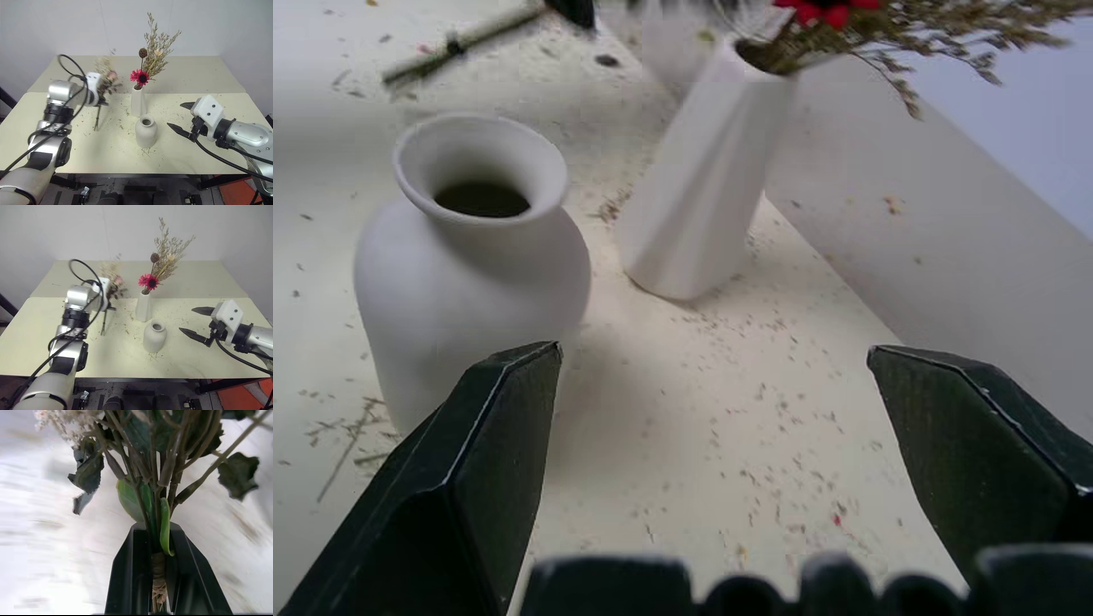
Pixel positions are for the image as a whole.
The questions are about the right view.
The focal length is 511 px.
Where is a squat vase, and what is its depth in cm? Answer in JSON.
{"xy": [472, 276], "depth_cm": 13.9}
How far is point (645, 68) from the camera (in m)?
0.475
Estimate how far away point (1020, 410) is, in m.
0.068
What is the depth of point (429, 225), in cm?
13.8
